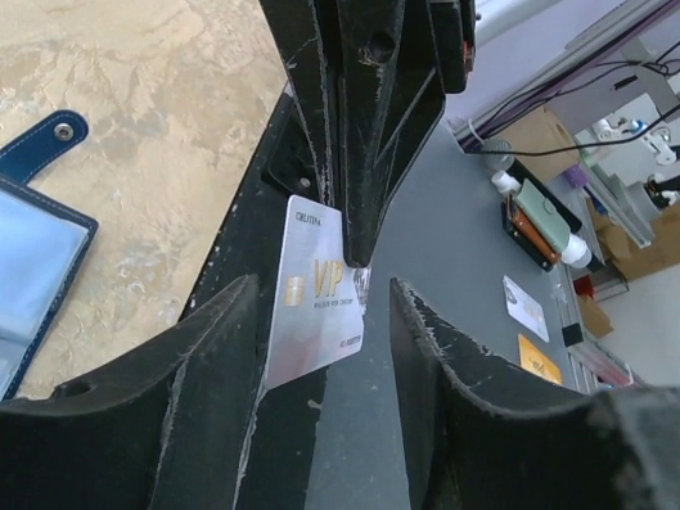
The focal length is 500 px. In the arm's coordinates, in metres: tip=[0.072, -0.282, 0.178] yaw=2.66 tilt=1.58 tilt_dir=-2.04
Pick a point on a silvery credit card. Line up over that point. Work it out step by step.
Silvery credit card: pixel (320, 301)
Where the gripper would land: (309, 296)
Offset right in the picture ≈ 0.010 m
Offset up in the picture ≈ 0.005 m
Picture right, in the arm's axes = (cos(yaw), sin(yaw)) = (cos(2.66), sin(2.66)) = (-0.886, 0.463)
Picture up, in the arm's axes = (-sin(yaw), cos(yaw)) = (-0.463, -0.886)
Move = offset right × picture right + offset up × picture up = 0.010 × (-0.886, 0.463) + 0.005 × (-0.463, -0.886) = (-0.011, 0.000) m
New position = tip + move = (0.072, -0.282) + (-0.011, 0.000) = (0.061, -0.282) m
Distance to move = √((-0.011)² + 0.000²) = 0.011 m
Lined up already (within 0.02 m)? 0.011 < 0.02, so yes
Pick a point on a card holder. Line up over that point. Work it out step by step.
Card holder: pixel (9, 247)
Where the gripper would land: (309, 296)
Offset right in the picture ≈ -0.073 m
Offset up in the picture ≈ 0.064 m
Picture right, in the arm's axes = (cos(yaw), sin(yaw)) = (cos(2.66), sin(2.66)) = (-0.886, 0.463)
Picture up, in the arm's axes = (-sin(yaw), cos(yaw)) = (-0.463, -0.886)
Move = offset right × picture right + offset up × picture up = -0.073 × (-0.886, 0.463) + 0.064 × (-0.463, -0.886) = (0.035, -0.091) m
New position = tip + move = (0.072, -0.282) + (0.035, -0.091) = (0.107, -0.373) m
Distance to move = √(0.035² + (-0.091)²) = 0.097 m
Lined up already (within 0.02 m)? 0.097 ≥ 0.02, so no
